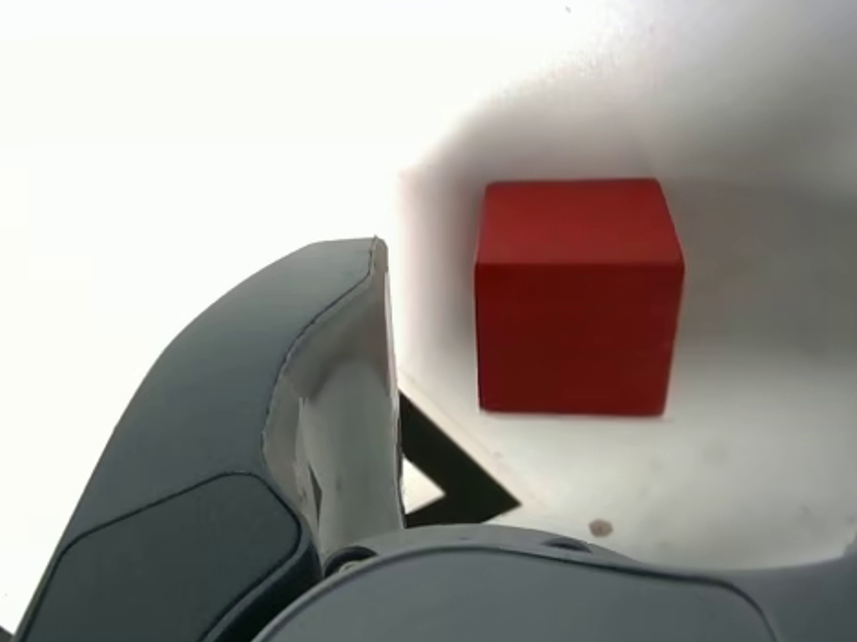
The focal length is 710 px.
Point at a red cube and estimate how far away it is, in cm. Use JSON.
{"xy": [578, 294], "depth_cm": 14.2}
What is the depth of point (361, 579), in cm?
6.0
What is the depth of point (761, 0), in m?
0.142
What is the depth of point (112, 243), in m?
0.206
